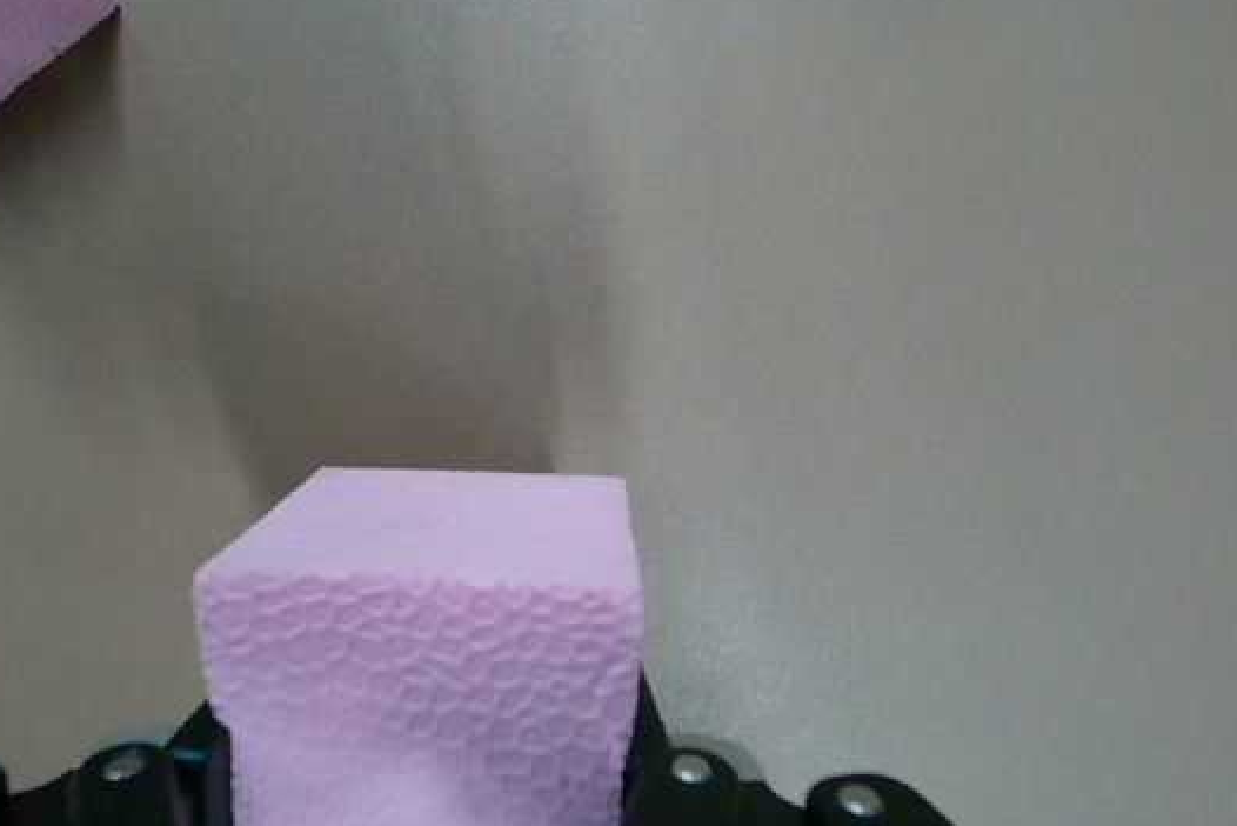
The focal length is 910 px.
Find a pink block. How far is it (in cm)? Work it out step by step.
Position in the image: (424, 631)
Edges: (210, 696), (633, 696)
Apparent size = 633 - 210 = 423 px
True size: about 5.6 cm
Depth = focal length * true size / apparent size = 910 * 5.6 / 423 = 12.0 cm
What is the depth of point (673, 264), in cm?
20.7
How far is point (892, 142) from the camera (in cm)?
20.3
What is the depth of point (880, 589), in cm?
21.4
